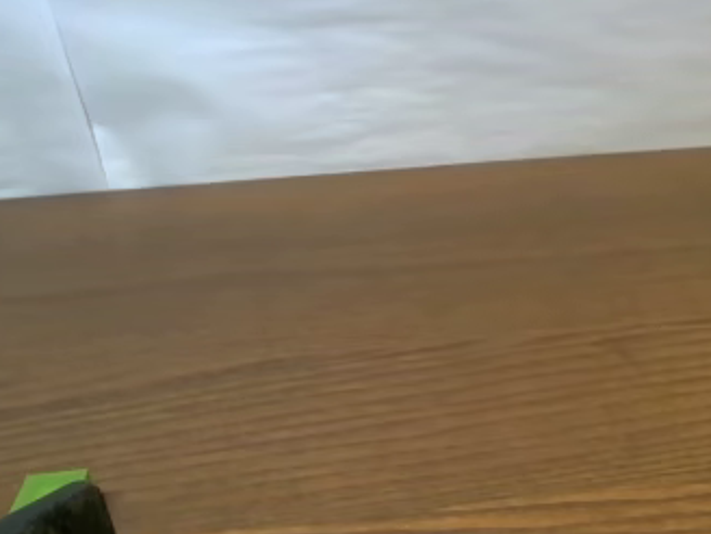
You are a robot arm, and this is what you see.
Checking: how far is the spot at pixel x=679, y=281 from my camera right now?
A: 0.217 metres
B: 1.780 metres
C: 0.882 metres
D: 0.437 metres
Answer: D: 0.437 metres
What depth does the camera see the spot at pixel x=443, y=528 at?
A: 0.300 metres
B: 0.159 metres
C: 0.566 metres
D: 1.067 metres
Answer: A: 0.300 metres
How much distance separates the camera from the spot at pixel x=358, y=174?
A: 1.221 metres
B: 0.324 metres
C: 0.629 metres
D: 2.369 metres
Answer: C: 0.629 metres
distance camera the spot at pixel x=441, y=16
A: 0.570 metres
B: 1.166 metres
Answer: A: 0.570 metres
